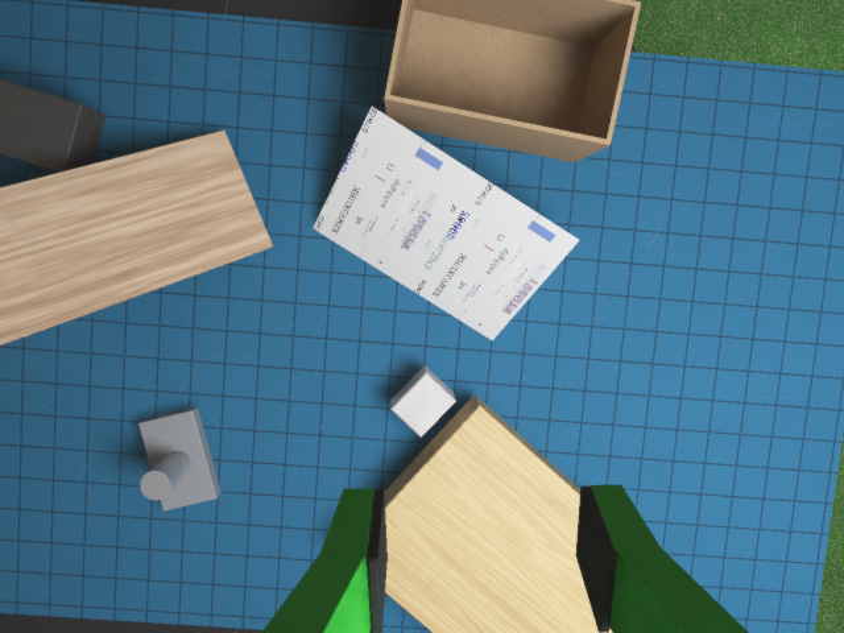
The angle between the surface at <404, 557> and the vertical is 90 degrees.
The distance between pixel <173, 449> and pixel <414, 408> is 17 centimeters.
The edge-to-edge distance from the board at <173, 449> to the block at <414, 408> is 13 centimeters.
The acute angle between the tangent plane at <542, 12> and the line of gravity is 0 degrees.
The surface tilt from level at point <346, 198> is 38 degrees.
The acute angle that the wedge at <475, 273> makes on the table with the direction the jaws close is 33 degrees.
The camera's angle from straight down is 6 degrees.
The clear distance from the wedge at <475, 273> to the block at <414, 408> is 4 centimeters.
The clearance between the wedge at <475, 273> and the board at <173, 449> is 15 centimeters.
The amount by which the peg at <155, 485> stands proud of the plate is 4 centimeters.
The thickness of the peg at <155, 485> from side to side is 2 centimeters.
